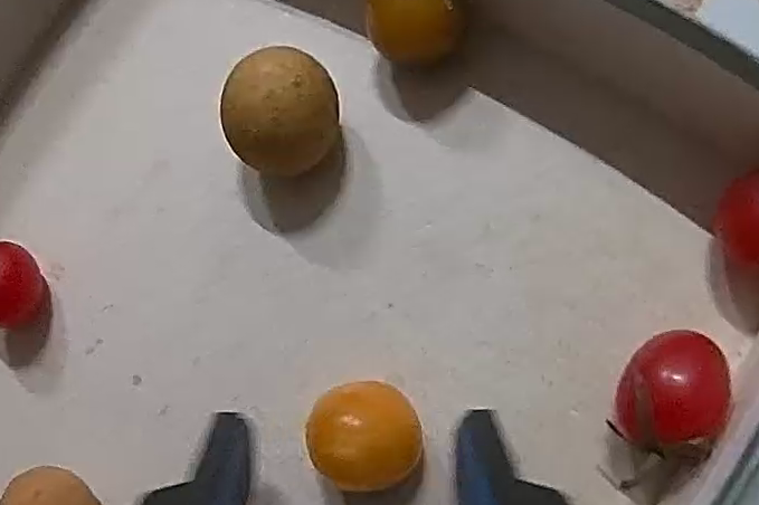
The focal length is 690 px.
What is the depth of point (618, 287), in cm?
13.3
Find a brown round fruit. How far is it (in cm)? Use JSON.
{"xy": [276, 105], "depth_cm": 13.4}
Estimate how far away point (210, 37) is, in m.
0.170
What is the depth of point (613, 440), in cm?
12.7
